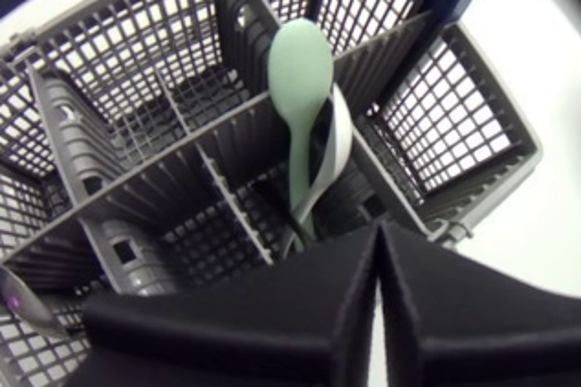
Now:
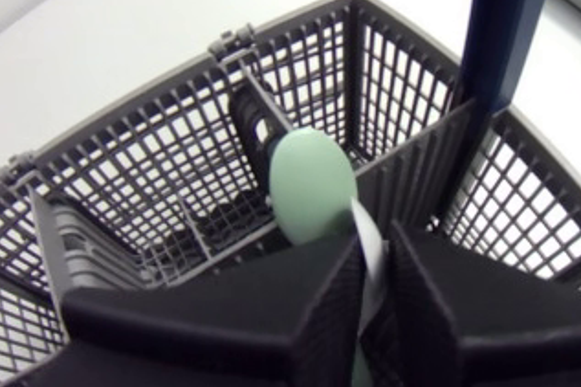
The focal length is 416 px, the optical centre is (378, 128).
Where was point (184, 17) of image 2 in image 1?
out of view
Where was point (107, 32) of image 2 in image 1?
out of view
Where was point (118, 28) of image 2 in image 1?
out of view
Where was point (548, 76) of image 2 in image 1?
out of view
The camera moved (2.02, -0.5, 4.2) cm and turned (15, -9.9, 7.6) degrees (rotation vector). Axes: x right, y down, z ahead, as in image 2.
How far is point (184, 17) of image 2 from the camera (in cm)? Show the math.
In image 1: out of view, so can't triangulate
Estimated depth ≈ 33.5 cm
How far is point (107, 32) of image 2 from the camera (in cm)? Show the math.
In image 1: out of view, so can't triangulate
Estimated depth ≈ 32.4 cm
